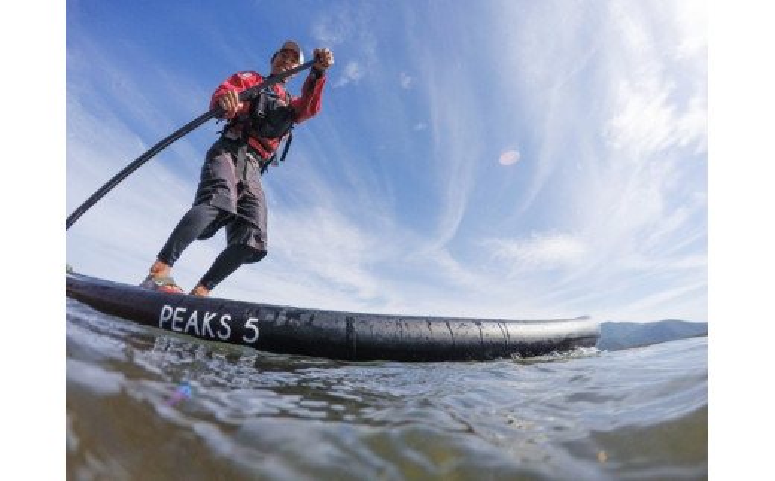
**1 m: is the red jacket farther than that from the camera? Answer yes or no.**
yes

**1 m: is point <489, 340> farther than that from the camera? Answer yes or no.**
yes

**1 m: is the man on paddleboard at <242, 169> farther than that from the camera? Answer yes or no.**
yes

